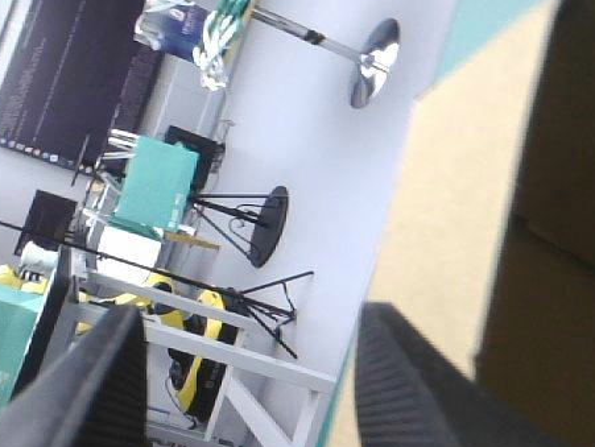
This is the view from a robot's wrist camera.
<question>Estimate the distance from the camera to the spot at pixel x=407, y=351. I need it in meters. Just the number.</question>
<answer>0.10</answer>
<question>Which one is more in the foreground, the spot at pixel x=515, y=443 or the spot at pixel x=248, y=77?</question>
<answer>spot at pixel x=515, y=443</answer>
<question>Tell me the distance from the viewpoint to the spot at pixel x=252, y=107. I need it in meters. Just the number.</question>
<answer>4.63</answer>
<question>From the camera, how far is the spot at pixel x=318, y=144? I need it in meters. Just the number.</question>
<answer>3.20</answer>
<question>How far do you reckon the spot at pixel x=407, y=351 is from the spot at pixel x=318, y=144? I need it in meters. Just the number.</question>
<answer>3.13</answer>
<question>the depth at the spot at pixel x=294, y=219? I need it in meters. Just the number.</question>
<answer>3.26</answer>
<question>distance between the spot at pixel x=294, y=219 and the spot at pixel x=515, y=443? I need it in meters. Just the number.</question>
<answer>3.18</answer>
<question>Give the 3D distance separating the spot at pixel x=248, y=77 and the spot at pixel x=455, y=416. I need it in meters. Just the number.</question>
<answer>5.01</answer>
